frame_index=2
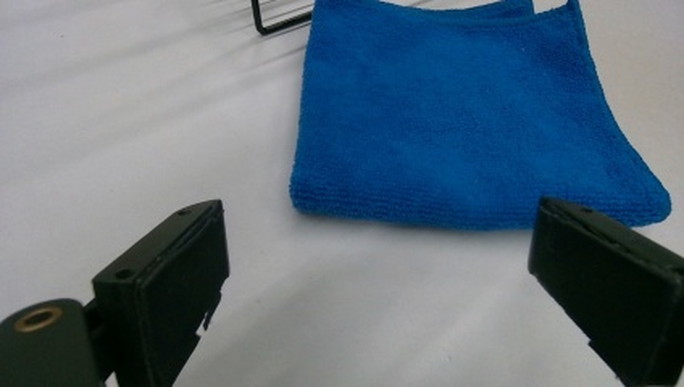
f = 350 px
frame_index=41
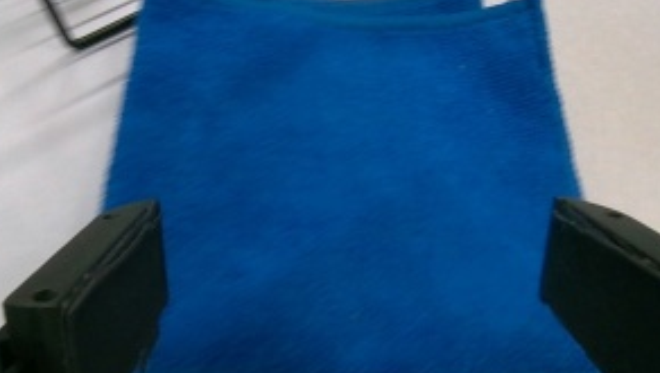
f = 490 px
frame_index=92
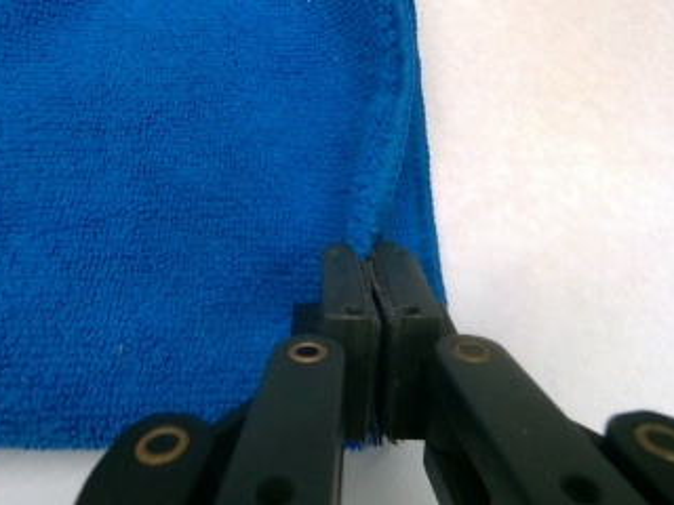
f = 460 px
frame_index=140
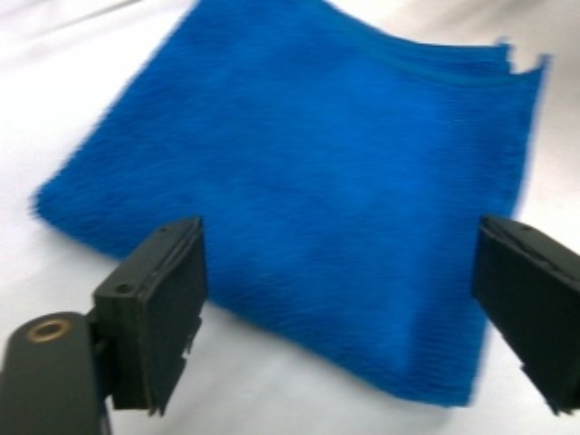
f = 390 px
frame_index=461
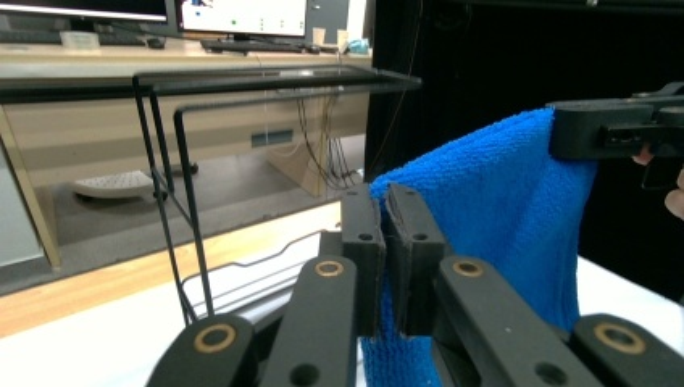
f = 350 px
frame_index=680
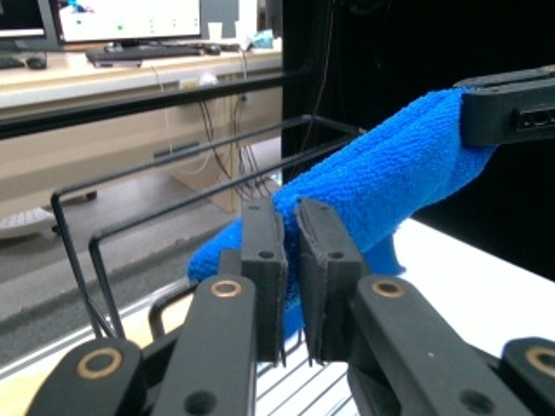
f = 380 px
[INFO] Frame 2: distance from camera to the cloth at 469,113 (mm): 176
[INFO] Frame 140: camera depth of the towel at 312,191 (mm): 154
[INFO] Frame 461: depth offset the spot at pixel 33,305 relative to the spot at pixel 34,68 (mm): -607
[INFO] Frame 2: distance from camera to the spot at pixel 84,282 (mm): 130
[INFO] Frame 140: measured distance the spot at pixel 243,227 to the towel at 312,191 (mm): 32
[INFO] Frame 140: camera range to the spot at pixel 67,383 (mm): 51
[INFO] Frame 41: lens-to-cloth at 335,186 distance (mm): 166
